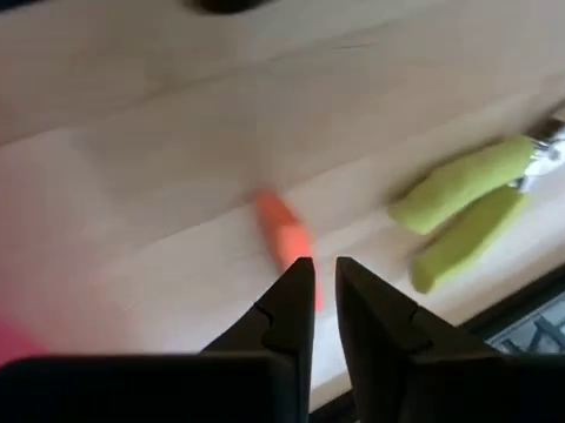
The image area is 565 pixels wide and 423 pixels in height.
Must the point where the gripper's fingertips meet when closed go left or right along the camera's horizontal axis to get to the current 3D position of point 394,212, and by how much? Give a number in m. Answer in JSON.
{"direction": "right", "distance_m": 0.035}

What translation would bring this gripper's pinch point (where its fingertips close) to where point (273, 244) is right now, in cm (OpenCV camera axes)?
(-1.7, -0.6, 3.1)

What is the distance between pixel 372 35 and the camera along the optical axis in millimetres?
119

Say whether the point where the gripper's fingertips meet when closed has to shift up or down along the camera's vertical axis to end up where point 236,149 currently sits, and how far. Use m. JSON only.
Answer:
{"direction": "up", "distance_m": 0.038}

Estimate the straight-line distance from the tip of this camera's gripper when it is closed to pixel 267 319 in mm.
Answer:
43

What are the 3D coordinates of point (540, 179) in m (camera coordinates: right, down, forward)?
(0.149, -0.019, 0.215)

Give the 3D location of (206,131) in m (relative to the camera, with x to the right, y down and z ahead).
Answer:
(-0.023, -0.024, 0.114)

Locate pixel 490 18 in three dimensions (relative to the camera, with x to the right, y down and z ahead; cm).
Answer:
(7.5, -7.0, 13.5)

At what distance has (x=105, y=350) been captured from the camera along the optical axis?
147 millimetres

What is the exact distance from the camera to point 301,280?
8.8cm

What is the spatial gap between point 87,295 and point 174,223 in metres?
0.038

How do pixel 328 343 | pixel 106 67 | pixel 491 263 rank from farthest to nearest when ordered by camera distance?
pixel 491 263
pixel 328 343
pixel 106 67

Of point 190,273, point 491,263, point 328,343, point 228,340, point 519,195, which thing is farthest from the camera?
point 491,263

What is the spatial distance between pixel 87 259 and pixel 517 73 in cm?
18.0

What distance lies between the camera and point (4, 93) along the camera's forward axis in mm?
88

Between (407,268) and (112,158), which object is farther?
(407,268)

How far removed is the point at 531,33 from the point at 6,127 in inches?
7.14

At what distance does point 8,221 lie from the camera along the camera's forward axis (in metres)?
0.106

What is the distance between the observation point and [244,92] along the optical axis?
112 millimetres

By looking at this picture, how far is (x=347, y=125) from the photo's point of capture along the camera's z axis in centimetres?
13.5

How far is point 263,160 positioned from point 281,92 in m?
0.023

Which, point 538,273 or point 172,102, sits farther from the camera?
point 538,273

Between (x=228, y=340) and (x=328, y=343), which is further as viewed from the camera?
(x=328, y=343)

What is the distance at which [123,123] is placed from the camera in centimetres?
10.3

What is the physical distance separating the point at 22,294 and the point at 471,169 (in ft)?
0.562

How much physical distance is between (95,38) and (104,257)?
67 millimetres

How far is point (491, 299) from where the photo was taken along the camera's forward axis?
0.935 feet
